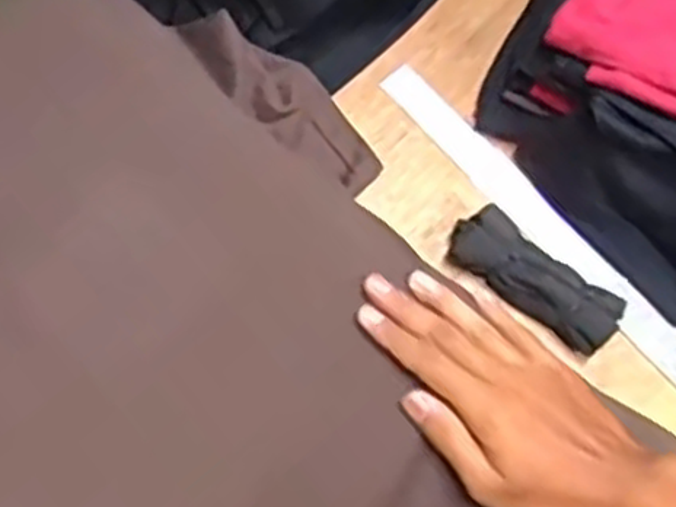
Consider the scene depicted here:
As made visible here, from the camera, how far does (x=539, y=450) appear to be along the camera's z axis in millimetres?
538

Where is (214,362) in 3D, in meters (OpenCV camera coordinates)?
(-0.075, 0.066, 0.576)

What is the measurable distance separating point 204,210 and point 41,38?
0.510 ft

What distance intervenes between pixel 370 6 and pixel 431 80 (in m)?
0.076

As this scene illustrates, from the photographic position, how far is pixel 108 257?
22.44 inches

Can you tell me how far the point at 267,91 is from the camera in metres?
0.700

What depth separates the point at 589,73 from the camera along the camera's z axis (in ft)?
2.137

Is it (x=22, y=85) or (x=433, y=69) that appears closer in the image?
(x=22, y=85)

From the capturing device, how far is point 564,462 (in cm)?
53.5

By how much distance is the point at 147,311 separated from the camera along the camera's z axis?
1.881 ft

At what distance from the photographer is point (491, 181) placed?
731 mm

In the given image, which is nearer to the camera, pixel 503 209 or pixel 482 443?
pixel 482 443

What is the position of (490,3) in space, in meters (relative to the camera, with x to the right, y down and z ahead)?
(0.121, -0.200, 0.768)

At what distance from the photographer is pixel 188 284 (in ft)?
1.895

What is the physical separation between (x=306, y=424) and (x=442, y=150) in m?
0.262

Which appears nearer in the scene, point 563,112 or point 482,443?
point 482,443

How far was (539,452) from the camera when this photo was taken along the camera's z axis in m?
0.537

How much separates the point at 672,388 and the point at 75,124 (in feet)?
1.496

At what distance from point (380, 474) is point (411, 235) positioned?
219 mm

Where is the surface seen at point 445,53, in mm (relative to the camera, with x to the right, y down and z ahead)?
(84, -157, 750)

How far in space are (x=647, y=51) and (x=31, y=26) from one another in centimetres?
40.2
